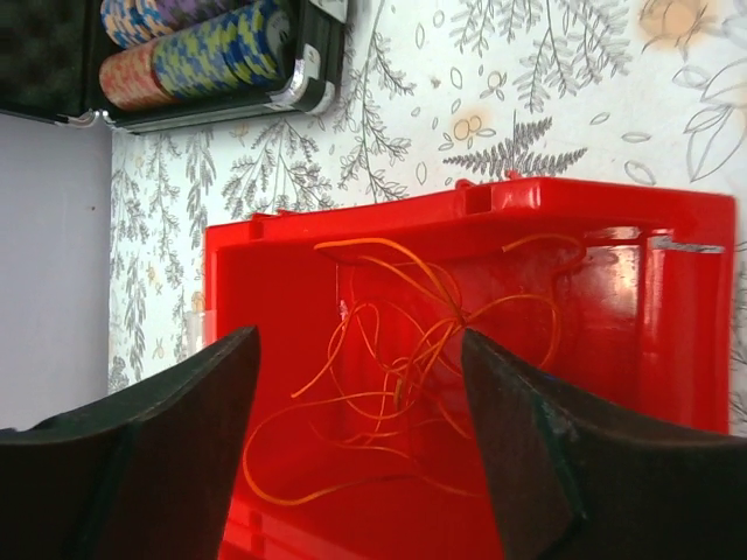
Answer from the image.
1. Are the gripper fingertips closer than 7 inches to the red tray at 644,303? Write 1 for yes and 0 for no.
1
